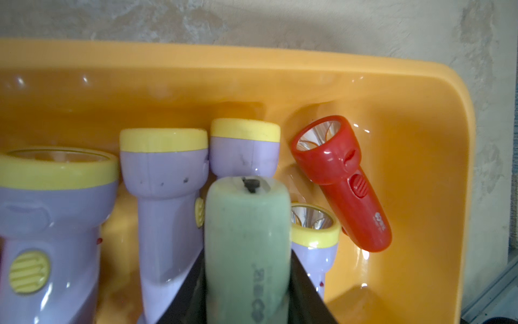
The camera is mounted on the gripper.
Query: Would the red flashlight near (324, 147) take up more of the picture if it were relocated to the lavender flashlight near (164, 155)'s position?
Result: yes
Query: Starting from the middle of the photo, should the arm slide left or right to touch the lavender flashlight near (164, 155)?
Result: left
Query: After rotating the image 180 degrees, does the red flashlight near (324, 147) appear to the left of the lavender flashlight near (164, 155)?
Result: yes
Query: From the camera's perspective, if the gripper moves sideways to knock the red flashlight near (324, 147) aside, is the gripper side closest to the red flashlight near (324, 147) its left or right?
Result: right
